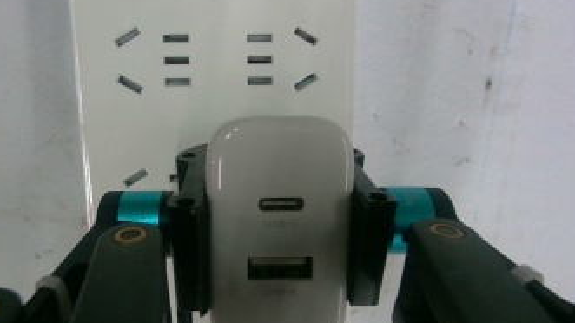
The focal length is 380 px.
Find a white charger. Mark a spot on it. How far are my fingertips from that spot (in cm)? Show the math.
Where the fingertips would meet: at (265, 217), depth ≈ 11.2 cm
White charger: at (280, 157), depth ≈ 9.0 cm
Forward = object depth - fingertip depth = 9.0 - 11.2 = -2.2 cm
Right of the fingertips ≈ 0.2 cm
Down from the fingertips ≈ -1.6 cm
Distance = √(forward² + right² + down²) = √((-2.2)² + 0.2² + (-1.6)²) = 2.7 cm
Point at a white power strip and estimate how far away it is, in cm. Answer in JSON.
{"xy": [202, 56], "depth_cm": 11.4}
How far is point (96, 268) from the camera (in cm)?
6.7
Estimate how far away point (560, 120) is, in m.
0.157
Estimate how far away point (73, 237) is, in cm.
14.8
